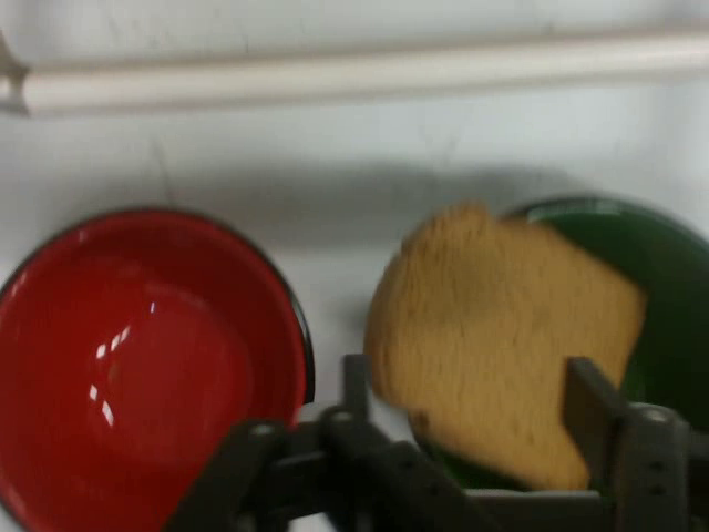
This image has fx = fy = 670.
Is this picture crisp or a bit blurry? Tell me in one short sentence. The picture is a bit blurry, with soft edges throughout.
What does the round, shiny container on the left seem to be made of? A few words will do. Glossy plastic or glazed ceramic
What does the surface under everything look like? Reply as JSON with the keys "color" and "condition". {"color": "white", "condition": "faintly marked or scuffed"}
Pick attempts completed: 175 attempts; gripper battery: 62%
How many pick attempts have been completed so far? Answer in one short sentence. So far, 175 pick attempts have been completed.
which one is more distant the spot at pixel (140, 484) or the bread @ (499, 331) Comparing the spot at pixel (140, 484) with the bread @ (499, 331), the object at greater depth is the spot at pixel (140, 484).
